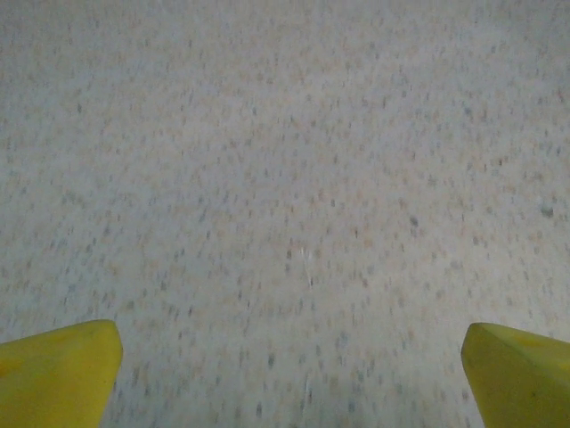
Operator: Which one's nearer, the spot at (28, 230) or the spot at (199, 407)?
Robot: the spot at (199, 407)
Operator: Guess how far the spot at (272, 90) is from the lens.
Robot: 0.231 meters
Operator: Looking at this photo, what's the depth of the spot at (199, 268)?
Robot: 0.171 meters
Operator: How far from the camera would you say the spot at (68, 182) is?
Robot: 0.209 meters
